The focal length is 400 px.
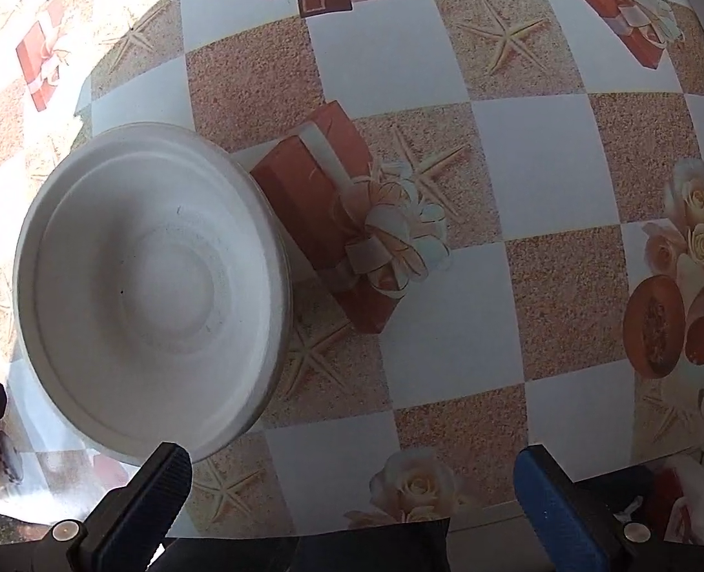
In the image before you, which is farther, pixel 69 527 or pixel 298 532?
pixel 298 532

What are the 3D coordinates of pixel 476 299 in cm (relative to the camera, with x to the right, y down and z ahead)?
(5.9, 0.6, 18.4)

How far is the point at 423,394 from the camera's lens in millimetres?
189

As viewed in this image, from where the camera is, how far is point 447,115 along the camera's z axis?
0.178 meters

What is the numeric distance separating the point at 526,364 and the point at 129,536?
18.1cm

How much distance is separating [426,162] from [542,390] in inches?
4.97

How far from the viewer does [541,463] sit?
91 mm

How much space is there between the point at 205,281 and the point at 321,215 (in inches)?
2.51

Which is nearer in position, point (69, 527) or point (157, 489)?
point (69, 527)

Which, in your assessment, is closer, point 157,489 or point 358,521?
point 157,489

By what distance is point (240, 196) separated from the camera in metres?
0.131

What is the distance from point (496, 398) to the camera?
0.610 feet

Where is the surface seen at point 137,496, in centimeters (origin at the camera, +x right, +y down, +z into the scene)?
(-5.0, 4.7, 7.4)

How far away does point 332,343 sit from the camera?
19.1cm

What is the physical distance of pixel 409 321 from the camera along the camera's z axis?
0.615ft

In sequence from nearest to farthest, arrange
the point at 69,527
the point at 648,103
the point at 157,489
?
1. the point at 69,527
2. the point at 157,489
3. the point at 648,103

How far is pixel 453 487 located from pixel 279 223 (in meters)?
0.163

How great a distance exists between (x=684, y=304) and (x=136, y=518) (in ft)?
0.841

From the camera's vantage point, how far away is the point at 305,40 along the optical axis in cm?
17.9

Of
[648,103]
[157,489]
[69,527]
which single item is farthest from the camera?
[648,103]

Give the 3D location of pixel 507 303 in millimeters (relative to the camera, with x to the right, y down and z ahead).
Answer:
(74, 7, 182)

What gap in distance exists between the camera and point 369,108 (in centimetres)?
18.0

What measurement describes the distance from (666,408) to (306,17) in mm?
293
